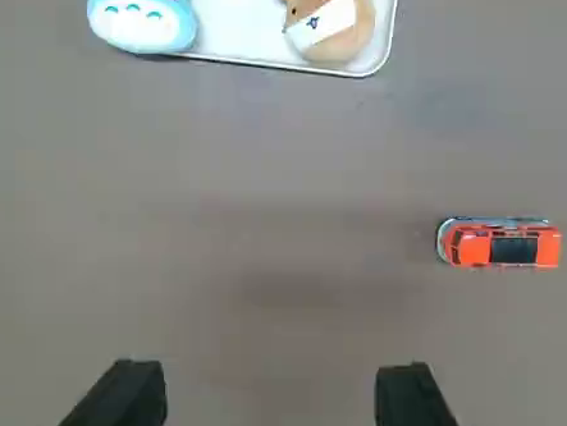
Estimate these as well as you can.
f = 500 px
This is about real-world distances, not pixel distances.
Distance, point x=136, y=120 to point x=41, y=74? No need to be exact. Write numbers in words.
Eleven centimetres
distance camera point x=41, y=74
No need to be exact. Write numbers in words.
Fifty-four centimetres
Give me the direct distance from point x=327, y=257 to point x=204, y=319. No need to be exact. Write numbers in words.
Sixteen centimetres
